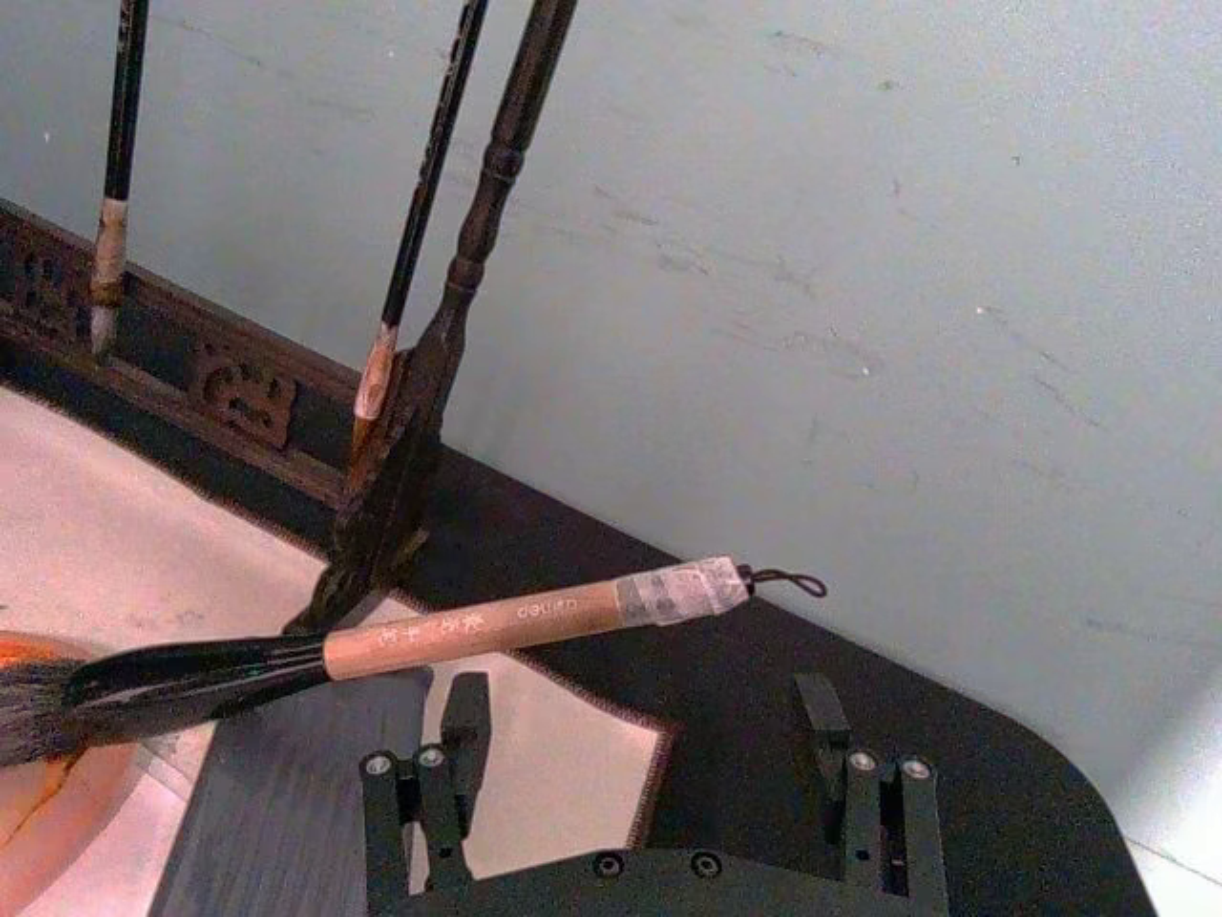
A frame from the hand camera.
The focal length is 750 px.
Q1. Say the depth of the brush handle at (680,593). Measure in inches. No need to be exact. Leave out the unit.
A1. 8

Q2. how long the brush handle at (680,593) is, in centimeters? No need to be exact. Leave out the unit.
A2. 11

